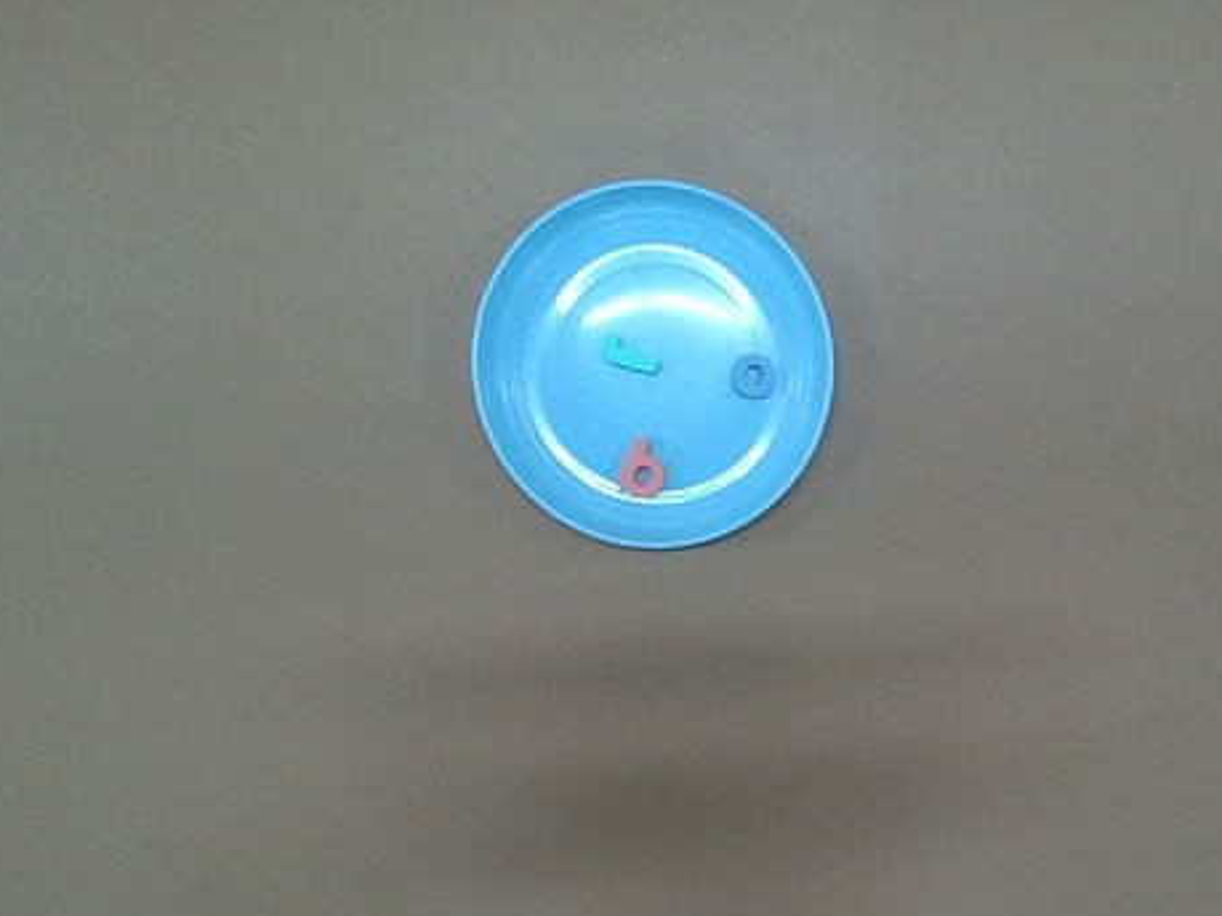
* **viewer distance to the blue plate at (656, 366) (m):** 0.580
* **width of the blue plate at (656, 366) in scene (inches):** 7.7
